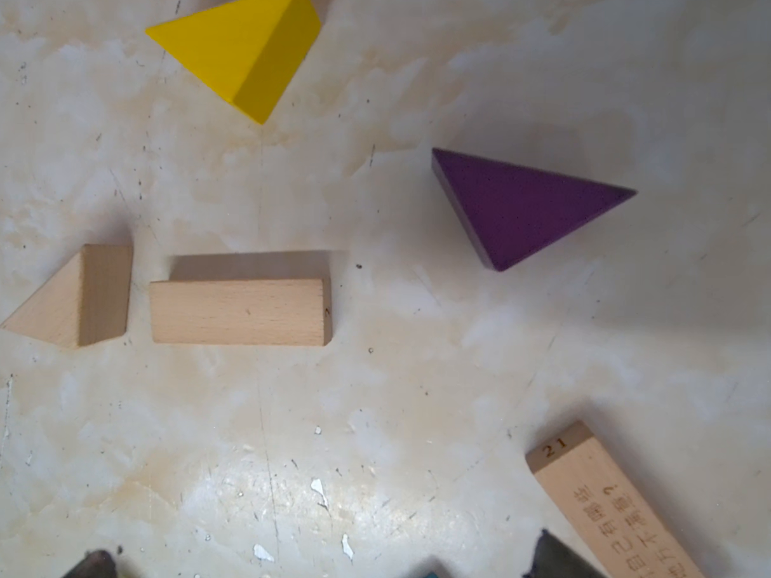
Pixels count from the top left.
Q1. Slicing the image top to bottom at a point between the bare wood brick at (238, 314) and the bare wood wedge at (81, 299), would the bare wood brick at (238, 314) be in the right or left half? Format: JSON
A1. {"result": "right"}

Q2. If the image were flipped horizontally, which would be further left, the bare wood brick at (238, 314) or the bare wood wedge at (81, 299)? Format: JSON
A2. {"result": "the bare wood brick"}

